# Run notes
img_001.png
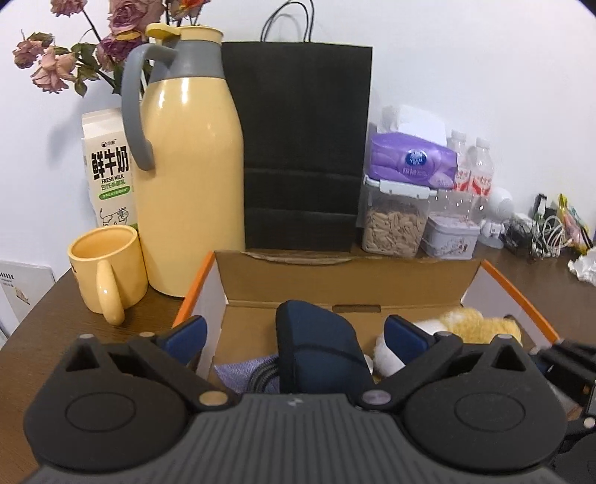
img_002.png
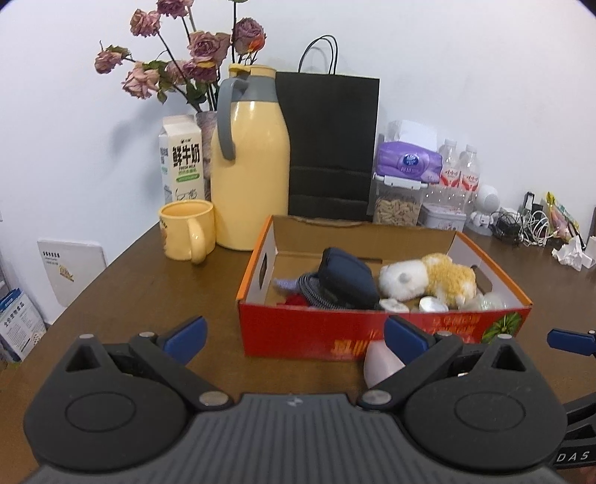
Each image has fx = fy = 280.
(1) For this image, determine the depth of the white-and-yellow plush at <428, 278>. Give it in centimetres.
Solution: 34.2
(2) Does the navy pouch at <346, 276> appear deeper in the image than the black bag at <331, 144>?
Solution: nope
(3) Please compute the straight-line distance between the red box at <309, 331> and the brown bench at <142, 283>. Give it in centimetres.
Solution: 27.4
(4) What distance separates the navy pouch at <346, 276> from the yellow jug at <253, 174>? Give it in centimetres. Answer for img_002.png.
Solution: 23.7
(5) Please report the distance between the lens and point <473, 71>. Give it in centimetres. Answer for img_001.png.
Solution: 40.9
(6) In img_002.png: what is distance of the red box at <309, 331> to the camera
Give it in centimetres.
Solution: 24.2
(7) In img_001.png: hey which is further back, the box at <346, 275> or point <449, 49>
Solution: point <449, 49>
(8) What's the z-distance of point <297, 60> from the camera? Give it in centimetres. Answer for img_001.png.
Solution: 33.2
